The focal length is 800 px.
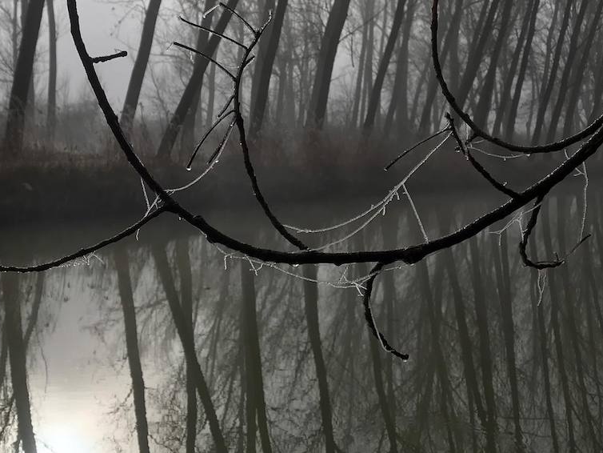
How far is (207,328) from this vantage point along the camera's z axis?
547cm

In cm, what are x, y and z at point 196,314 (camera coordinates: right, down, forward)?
(-76, 63, 585)

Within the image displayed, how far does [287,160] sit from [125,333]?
25.8 ft

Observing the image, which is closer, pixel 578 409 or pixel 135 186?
pixel 578 409

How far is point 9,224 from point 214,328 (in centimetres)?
482

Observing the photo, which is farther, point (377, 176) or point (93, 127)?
point (93, 127)

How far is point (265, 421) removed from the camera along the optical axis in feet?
12.7

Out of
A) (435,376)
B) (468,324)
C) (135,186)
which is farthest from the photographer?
(135,186)

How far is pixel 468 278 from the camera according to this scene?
747 cm

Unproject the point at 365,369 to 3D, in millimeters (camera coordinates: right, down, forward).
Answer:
(360, 799, 4631)

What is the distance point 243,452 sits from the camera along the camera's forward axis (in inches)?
139

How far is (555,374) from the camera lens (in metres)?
4.66

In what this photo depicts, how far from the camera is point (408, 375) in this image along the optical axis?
178 inches

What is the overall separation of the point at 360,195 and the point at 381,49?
50.6 feet

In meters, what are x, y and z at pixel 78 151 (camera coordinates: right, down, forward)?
(-3.07, -1.03, 10.87)

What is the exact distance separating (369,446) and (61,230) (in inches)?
256

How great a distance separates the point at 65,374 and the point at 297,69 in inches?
1116

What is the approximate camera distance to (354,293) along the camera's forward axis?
6584 mm

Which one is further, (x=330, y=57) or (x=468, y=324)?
(x=330, y=57)

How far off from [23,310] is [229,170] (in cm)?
617

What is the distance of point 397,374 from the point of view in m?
4.53

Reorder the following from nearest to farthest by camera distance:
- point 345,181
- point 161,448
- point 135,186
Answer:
point 161,448
point 135,186
point 345,181

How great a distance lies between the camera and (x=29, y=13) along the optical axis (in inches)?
414
